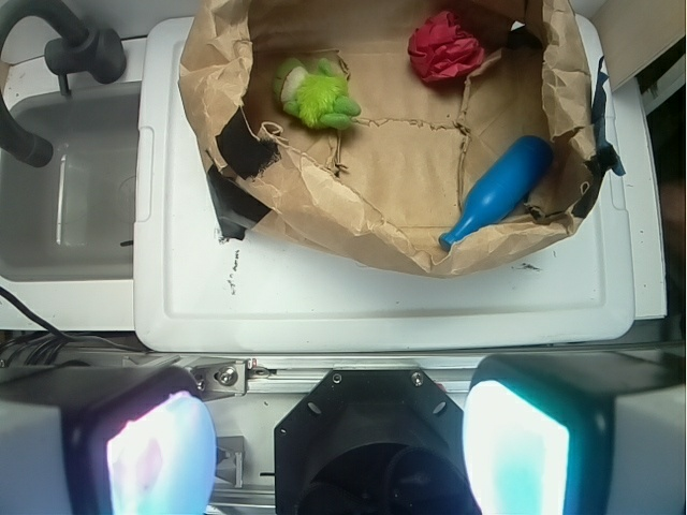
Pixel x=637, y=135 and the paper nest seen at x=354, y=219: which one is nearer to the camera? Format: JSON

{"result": "paper nest seen at x=354, y=219"}

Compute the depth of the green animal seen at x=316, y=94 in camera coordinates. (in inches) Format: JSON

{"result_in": 10.2}

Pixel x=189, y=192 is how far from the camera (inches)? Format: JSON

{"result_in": 11.5}

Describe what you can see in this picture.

An open brown paper bag, patched with black tape, lies on a white plastic surface and holds a fuzzy green toy, a crumpled red object and a blue bottle-shaped object. A grey sink with a dark tap is on the left. Along the bottom are parts of the gripper, with two brightly glowing pads and a dark bracket between them.

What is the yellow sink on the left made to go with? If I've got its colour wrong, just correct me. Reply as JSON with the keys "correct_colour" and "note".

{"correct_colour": "grey", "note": "The sink on the left is grey, not yellow, and it has a dark grey tap."}

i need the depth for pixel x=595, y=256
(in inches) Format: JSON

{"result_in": 10.9}

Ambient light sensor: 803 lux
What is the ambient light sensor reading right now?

The ambient light sensor reads 803 lux.

